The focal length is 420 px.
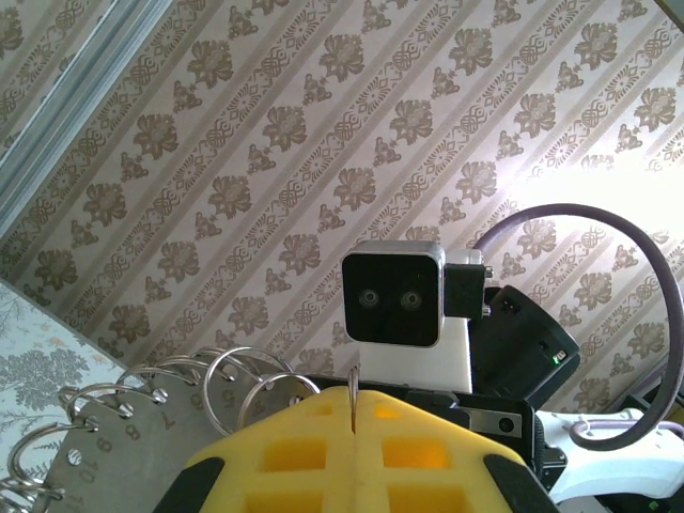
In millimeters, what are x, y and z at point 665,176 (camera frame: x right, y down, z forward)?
(523, -131, 674)

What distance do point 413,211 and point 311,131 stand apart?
201mm

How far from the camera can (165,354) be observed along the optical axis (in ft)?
2.27

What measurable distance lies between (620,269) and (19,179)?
0.97 m

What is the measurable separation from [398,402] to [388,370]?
0.12 metres

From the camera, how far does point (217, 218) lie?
65.5 centimetres

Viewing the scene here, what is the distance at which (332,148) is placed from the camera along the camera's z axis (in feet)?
2.11

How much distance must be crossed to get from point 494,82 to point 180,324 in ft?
2.07

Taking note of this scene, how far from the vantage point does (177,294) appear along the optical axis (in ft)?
2.21

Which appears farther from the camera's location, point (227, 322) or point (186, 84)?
point (227, 322)

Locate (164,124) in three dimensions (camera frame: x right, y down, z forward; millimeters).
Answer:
(-274, -200, 624)

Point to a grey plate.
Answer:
(129, 429)

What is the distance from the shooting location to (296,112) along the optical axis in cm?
63.0

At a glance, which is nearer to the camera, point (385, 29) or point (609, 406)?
point (385, 29)

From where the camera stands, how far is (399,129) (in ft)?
2.10

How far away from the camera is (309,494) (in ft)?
0.19

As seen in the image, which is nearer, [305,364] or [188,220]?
[188,220]

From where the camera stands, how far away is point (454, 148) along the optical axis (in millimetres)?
651
